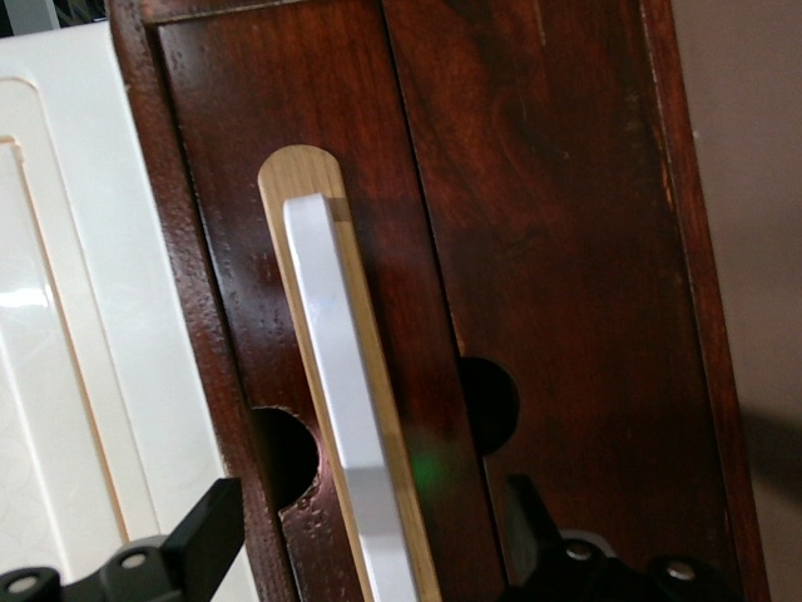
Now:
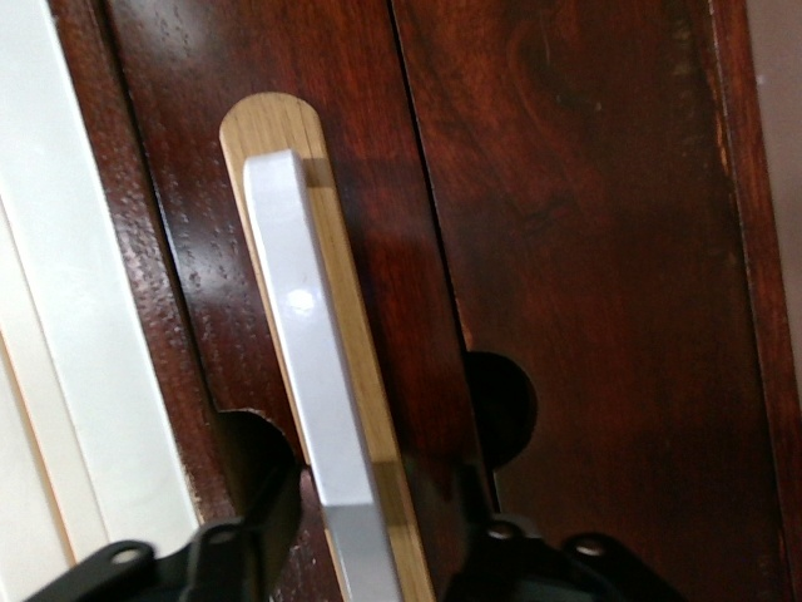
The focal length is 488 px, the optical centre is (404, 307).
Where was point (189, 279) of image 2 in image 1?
[230, 296]
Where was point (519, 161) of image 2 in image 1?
[502, 199]
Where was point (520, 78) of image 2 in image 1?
[502, 132]
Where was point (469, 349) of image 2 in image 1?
[462, 355]
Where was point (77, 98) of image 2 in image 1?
[141, 149]
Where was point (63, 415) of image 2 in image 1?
[121, 412]
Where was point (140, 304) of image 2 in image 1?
[189, 317]
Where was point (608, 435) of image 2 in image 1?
[579, 427]
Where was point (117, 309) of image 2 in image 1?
[168, 322]
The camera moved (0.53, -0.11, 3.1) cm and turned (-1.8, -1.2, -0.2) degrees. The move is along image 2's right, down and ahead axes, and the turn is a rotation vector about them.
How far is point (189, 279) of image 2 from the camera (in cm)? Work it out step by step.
In image 1: (230, 296)
Lens distortion: small
Corrected for the turn = (230, 296) rotated by (1.8, 1.2, 0.2) degrees = (241, 280)
Parallax in x = 241 − 189 = 52 px
Pixels from centre = 241 − 404 = -163 px
Depth = (focal length × move right − pixels from centre × move ahead) ÷ parallax = (488 × 0.53 − (-163) × 3.1) ÷ 52 = (258.64 − (-505.3)) ÷ 52 = 763.94 ÷ 52 = 14.7 cm
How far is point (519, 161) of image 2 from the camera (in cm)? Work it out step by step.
In image 1: (502, 199)
Lens distortion: small
Corrected for the turn = (502, 199) rotated by (1.8, 1.2, 0.2) degrees = (514, 183)
Parallax in y = 183 − 161 = 22 px
Pixels from centre = 183 − 307 = -124 px
Depth = (focal length × move down − pixels from centre × move ahead) ÷ parallax = (488 × (-0.11) − (-124) × 3.1) ÷ 22 = (-53.68 − (-384.4)) ÷ 22 = 330.72 ÷ 22 = 15.0 cm
